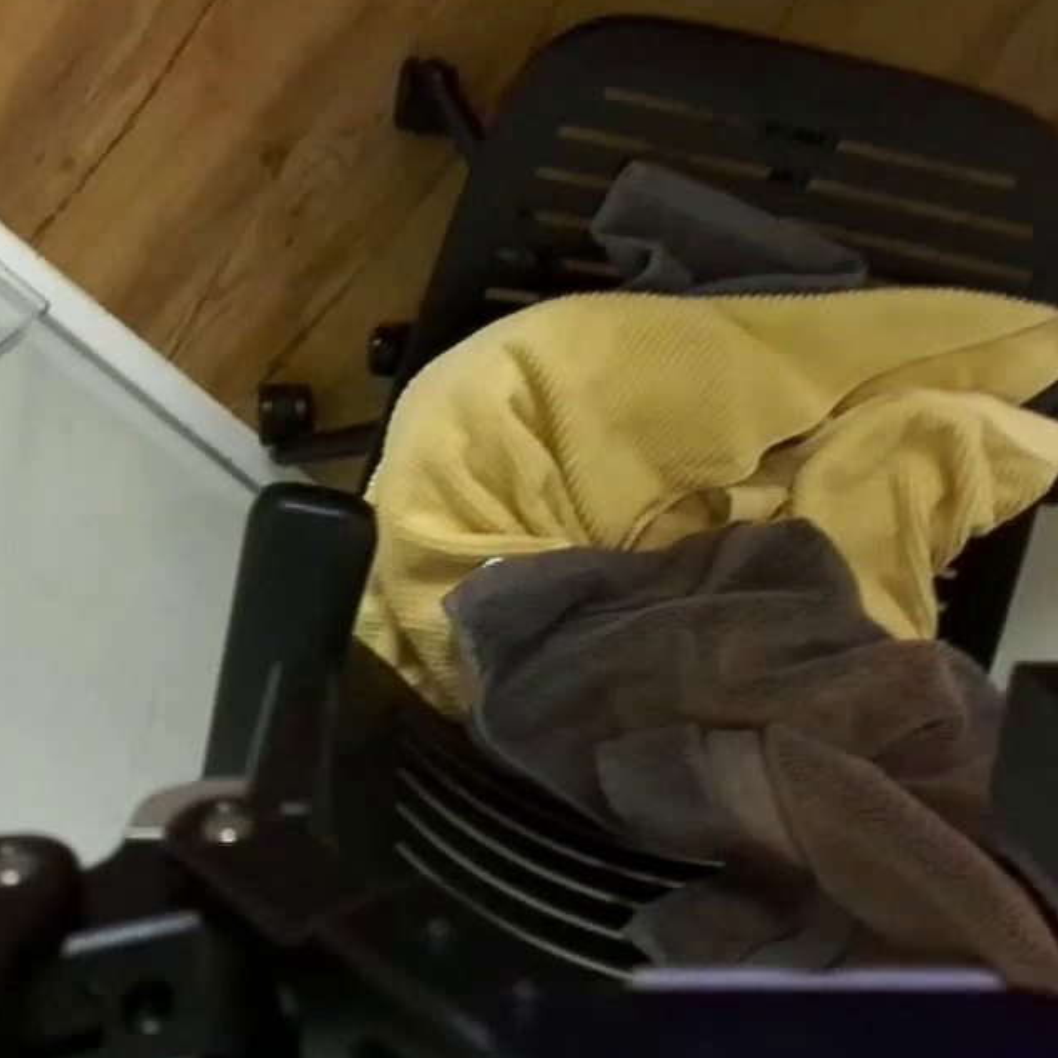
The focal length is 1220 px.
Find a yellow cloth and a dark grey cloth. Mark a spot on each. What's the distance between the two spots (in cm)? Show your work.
Yellow cloth: pixel (613, 404), depth ≈ 75.1 cm
Dark grey cloth: pixel (713, 237), depth ≈ 78.2 cm
Offset in the image plane ≈ 13.0 cm
Depth offset = 78.2 - 75.1 = 3.1 cm
Distance = √(offset in the image plane² + depth offset²) = √(13.0² + 3.1²) = 13.4 cm
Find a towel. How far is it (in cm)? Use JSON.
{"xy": [763, 706], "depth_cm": 64.3}
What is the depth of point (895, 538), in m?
0.825
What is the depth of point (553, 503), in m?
0.758
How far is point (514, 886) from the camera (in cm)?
67.1
